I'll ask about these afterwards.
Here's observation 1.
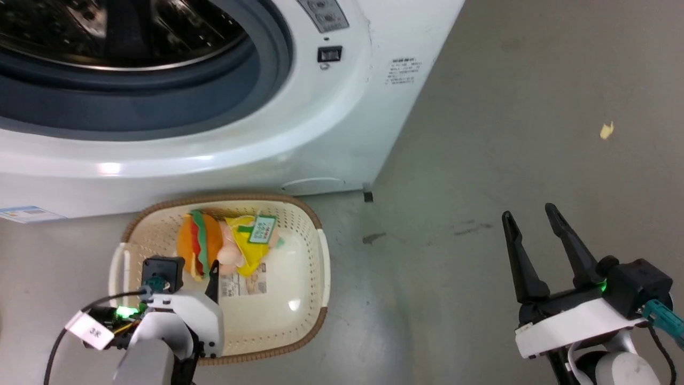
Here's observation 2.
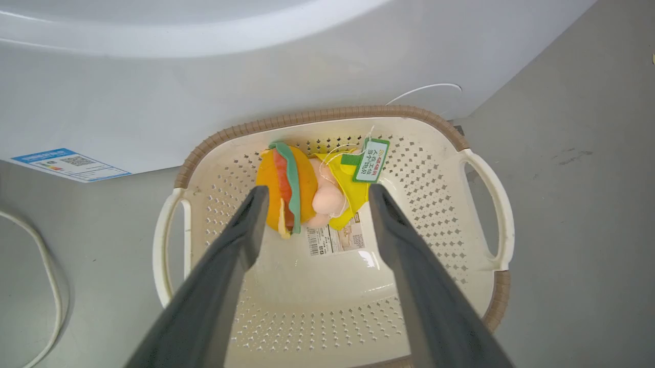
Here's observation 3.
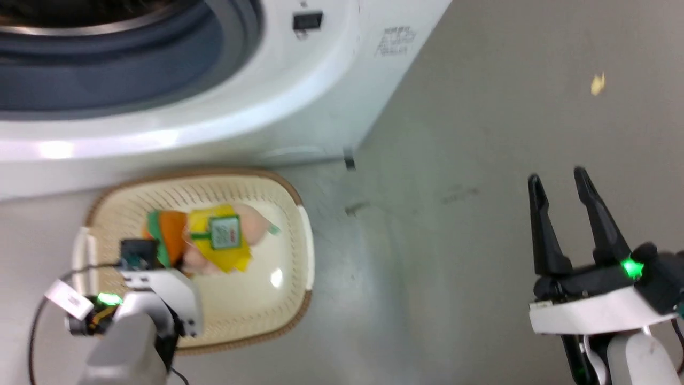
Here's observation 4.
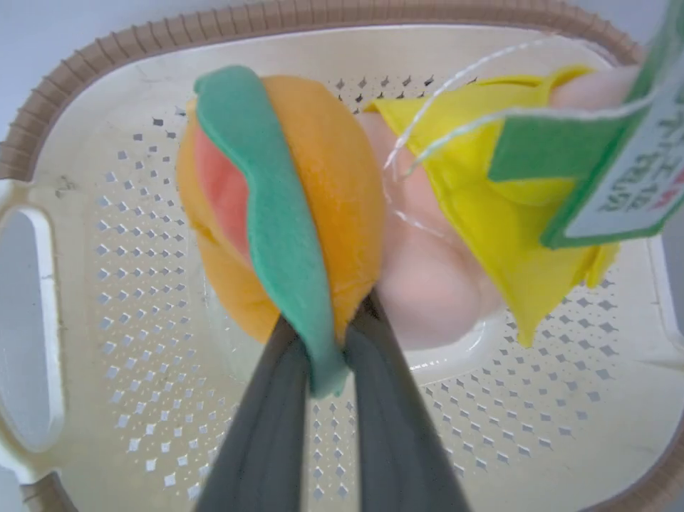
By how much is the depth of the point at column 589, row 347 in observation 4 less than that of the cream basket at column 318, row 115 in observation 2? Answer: 5.7 cm
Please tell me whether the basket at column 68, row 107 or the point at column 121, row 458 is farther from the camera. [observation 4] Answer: the point at column 121, row 458
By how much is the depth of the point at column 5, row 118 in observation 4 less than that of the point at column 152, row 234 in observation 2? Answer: 14.9 cm
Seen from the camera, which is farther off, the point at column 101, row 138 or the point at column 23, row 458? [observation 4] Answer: the point at column 101, row 138
